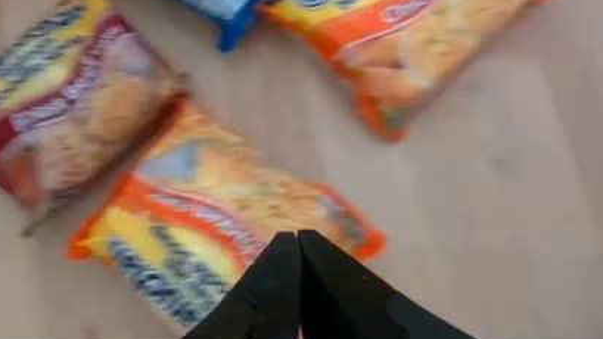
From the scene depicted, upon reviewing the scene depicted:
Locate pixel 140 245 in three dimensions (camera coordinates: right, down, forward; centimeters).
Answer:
(-8.8, 4.1, 25.2)

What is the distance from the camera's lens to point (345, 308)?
0.228 feet

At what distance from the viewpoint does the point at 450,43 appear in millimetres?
276

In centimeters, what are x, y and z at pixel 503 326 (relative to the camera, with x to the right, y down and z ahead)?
(11.1, 8.8, 28.1)

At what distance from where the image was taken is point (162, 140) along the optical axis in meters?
0.265

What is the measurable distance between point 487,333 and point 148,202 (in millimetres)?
203

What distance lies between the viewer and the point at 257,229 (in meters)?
0.254

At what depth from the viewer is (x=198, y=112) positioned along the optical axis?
269 millimetres

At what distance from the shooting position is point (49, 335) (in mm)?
272

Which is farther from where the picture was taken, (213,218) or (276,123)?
(276,123)

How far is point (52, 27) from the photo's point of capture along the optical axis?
26.8 cm

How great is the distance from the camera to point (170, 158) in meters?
0.263

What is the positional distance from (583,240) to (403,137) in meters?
0.116

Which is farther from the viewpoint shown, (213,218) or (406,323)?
(213,218)

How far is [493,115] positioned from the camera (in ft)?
0.994

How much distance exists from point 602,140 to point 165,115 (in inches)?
10.12

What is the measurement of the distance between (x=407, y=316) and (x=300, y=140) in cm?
23.3

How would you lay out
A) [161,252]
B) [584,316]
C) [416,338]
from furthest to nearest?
[584,316] → [161,252] → [416,338]

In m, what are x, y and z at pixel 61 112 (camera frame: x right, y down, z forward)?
(-0.135, -0.032, 0.253)

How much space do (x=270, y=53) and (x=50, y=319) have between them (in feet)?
0.701

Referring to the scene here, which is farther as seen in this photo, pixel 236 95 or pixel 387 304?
pixel 236 95

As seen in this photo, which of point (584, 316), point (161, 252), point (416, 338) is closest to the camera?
point (416, 338)
